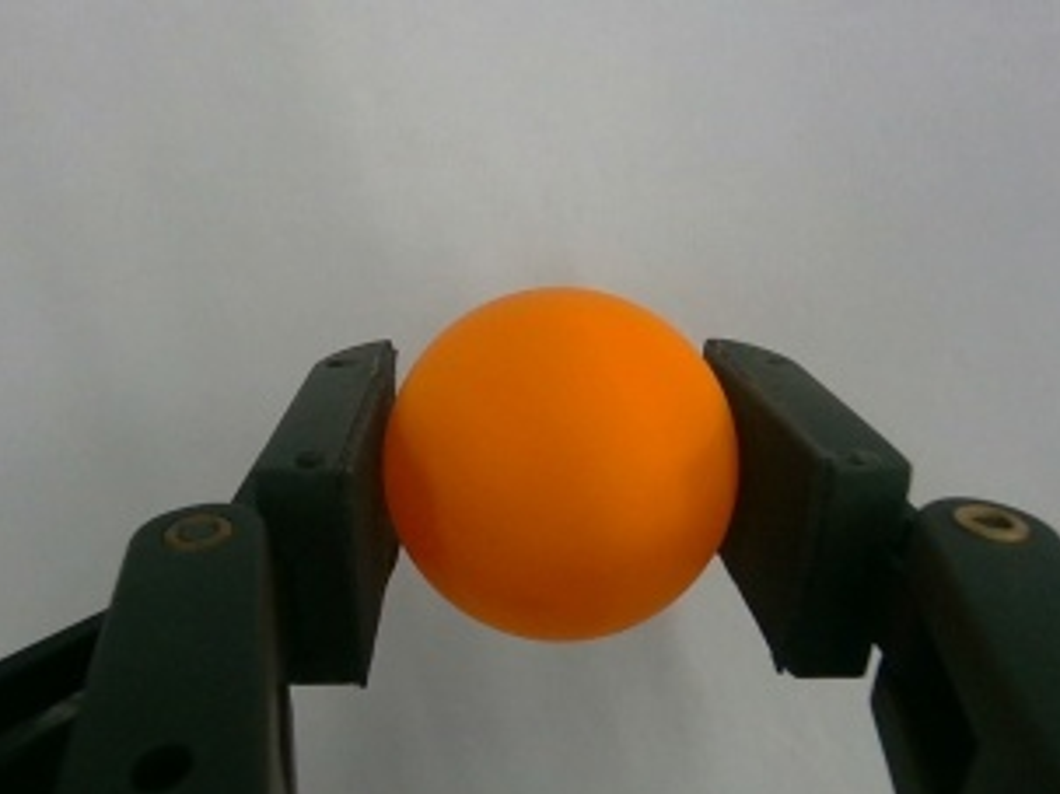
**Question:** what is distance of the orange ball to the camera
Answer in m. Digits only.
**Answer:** 0.084

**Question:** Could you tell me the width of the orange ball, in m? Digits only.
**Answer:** 0.042

